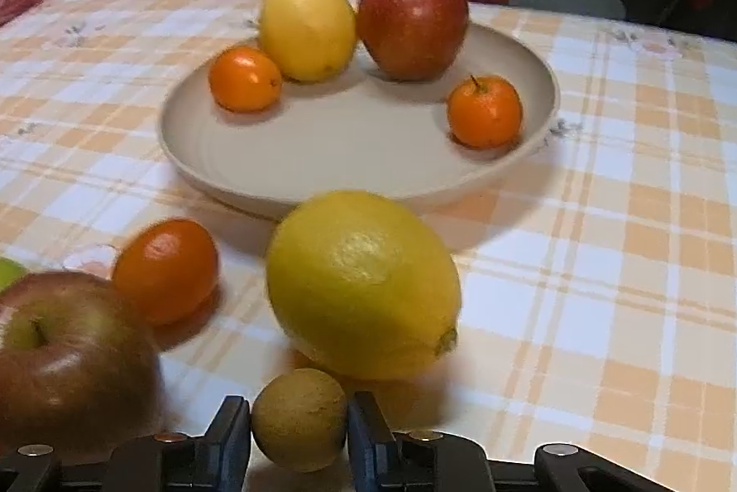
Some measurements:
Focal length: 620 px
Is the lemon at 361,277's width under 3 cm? no
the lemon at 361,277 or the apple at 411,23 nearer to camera the lemon
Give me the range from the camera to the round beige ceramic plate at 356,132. 29.8 cm
